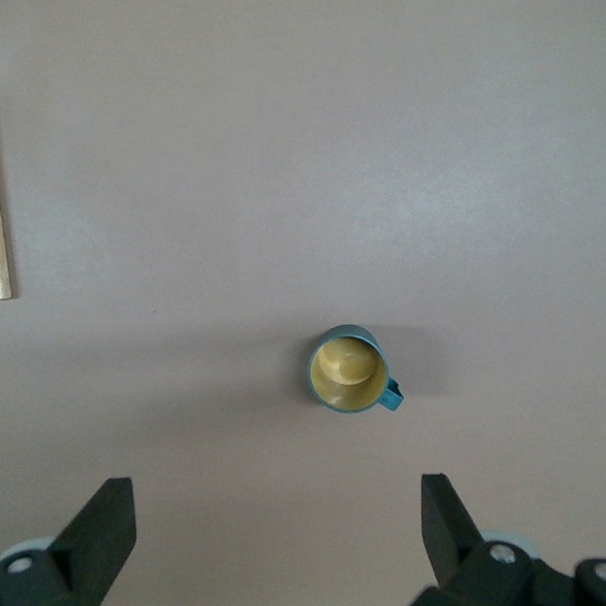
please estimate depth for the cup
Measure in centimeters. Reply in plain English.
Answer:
59.3 centimetres, roughly.
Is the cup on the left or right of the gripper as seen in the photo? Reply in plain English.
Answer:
Right, no doubt.
